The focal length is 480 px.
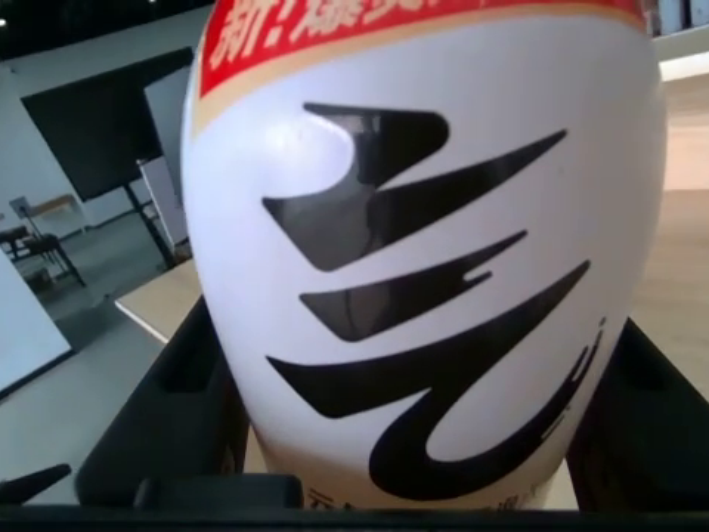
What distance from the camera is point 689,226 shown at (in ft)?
1.662

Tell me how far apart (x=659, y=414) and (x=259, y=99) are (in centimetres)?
7.6

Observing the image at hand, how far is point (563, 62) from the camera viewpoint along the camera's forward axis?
5.4 centimetres

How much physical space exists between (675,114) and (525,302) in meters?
0.611

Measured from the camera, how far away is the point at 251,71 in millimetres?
59

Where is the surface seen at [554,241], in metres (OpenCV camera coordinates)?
(0.025, -0.003, 0.060)

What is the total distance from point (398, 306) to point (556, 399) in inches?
1.19

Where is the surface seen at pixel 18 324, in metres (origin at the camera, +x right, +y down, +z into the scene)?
(-1.946, 0.338, 2.832)

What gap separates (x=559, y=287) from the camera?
62 millimetres

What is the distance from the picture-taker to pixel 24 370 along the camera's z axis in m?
2.868

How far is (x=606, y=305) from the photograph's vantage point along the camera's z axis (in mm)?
67

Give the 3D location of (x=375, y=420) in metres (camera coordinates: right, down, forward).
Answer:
(0.003, 0.022, 0.069)

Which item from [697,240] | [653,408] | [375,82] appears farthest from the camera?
[697,240]

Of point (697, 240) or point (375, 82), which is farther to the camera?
point (697, 240)

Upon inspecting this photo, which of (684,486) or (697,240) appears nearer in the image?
(684,486)

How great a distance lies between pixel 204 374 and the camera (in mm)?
89

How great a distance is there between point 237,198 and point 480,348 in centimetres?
3.7

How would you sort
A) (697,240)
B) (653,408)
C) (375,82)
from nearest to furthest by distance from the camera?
(375,82) < (653,408) < (697,240)

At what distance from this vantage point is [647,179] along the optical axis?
6.3 cm

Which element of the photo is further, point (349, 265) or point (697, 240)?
point (697, 240)

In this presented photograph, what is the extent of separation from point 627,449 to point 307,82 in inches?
2.72

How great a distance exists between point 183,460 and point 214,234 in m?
0.033

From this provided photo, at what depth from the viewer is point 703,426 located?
7.4 cm
